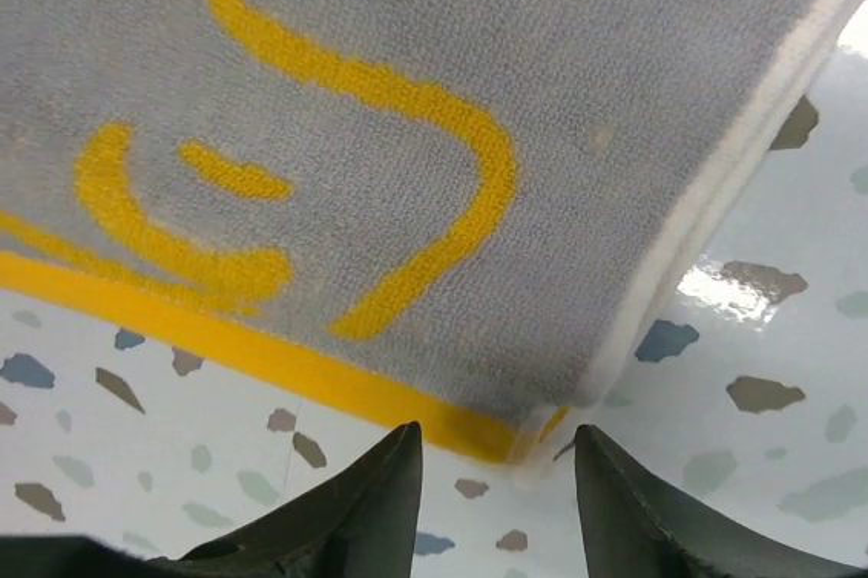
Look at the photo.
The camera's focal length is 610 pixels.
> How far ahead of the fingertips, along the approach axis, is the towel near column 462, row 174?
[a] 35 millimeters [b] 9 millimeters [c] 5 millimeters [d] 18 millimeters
a
